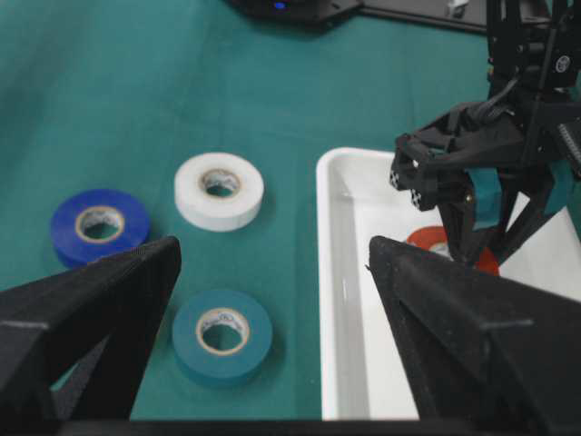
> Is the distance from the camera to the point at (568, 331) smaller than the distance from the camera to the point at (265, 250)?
Yes
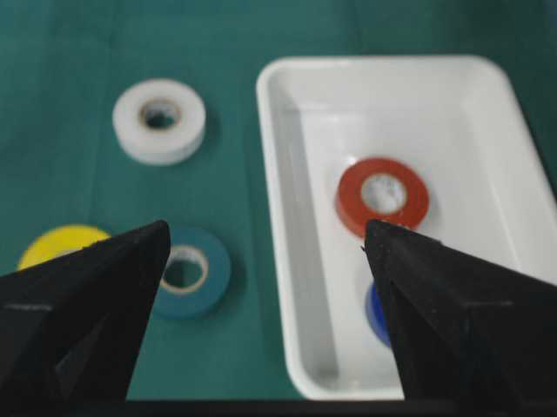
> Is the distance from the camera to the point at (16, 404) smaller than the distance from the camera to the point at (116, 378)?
Yes
